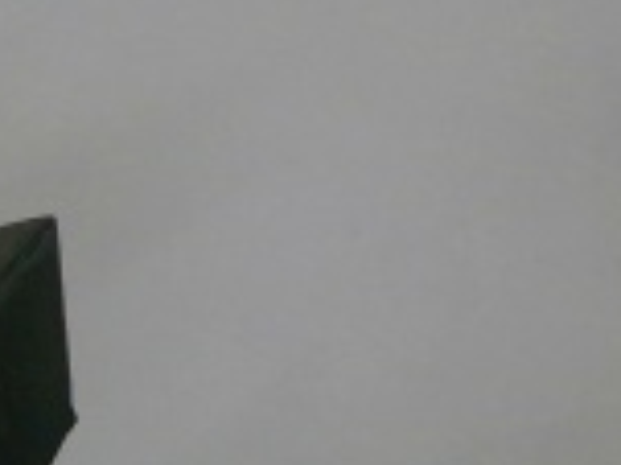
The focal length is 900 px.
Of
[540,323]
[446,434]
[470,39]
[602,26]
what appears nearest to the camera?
[446,434]

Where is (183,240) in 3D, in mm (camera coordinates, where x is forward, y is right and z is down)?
(233, -33, 2)

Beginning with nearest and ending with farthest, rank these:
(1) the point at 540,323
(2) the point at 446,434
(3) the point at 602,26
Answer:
1. (2) the point at 446,434
2. (1) the point at 540,323
3. (3) the point at 602,26

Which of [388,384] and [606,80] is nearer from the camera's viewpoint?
[388,384]

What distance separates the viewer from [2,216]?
219 mm

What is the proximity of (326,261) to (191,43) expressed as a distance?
0.075m

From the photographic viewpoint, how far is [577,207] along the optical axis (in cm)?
28.6

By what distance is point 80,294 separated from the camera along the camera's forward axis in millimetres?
217

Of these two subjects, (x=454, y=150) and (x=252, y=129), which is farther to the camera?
(x=454, y=150)

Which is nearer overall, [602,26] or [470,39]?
[470,39]

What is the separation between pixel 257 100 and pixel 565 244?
105mm

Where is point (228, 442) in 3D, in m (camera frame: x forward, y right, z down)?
(0.214, -0.020, 0.051)

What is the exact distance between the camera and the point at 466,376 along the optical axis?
9.64 inches

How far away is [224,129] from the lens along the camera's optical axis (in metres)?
0.251

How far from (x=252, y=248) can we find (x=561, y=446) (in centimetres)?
10.1

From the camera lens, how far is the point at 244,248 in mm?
237

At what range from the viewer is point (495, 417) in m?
0.242

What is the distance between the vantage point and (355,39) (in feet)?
0.928

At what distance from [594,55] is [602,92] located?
0.61 inches

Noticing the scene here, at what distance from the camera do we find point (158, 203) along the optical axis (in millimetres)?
235

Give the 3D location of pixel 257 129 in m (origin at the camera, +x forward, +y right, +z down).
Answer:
(0.255, -0.015, -0.029)

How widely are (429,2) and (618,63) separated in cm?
7.5

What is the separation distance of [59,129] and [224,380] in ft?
0.258
